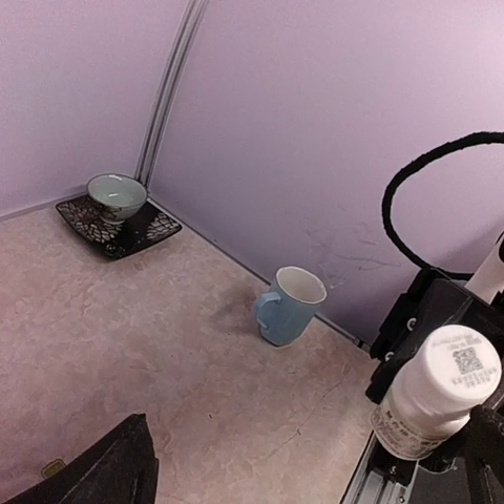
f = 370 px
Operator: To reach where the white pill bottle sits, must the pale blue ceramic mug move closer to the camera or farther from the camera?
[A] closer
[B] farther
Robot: [A] closer
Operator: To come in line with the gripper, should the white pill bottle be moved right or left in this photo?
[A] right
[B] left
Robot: [B] left
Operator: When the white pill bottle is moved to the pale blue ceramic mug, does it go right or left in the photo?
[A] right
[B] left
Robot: [B] left
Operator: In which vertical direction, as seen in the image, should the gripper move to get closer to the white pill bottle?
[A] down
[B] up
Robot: [B] up
